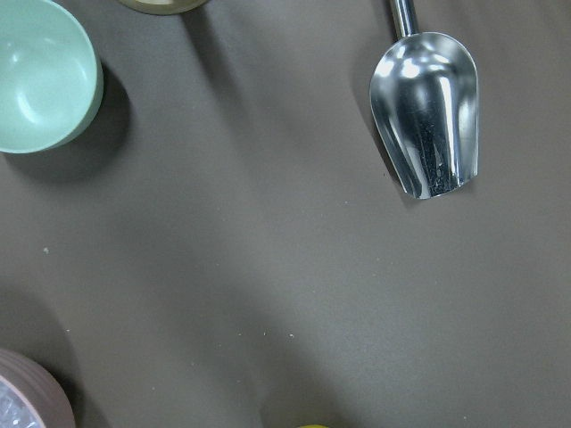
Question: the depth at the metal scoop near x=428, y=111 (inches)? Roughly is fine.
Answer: About 15 inches.

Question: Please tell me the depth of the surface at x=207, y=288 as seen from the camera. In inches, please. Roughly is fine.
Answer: The surface at x=207, y=288 sits about 16 inches away.

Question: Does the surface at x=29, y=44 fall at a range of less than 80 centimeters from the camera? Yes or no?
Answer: yes

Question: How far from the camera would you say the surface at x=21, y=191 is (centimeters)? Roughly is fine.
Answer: Depth: 40 centimeters.

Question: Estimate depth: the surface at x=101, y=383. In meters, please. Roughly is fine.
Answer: About 0.41 meters.

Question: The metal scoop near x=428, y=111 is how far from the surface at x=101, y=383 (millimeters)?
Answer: The distance is about 408 millimeters.

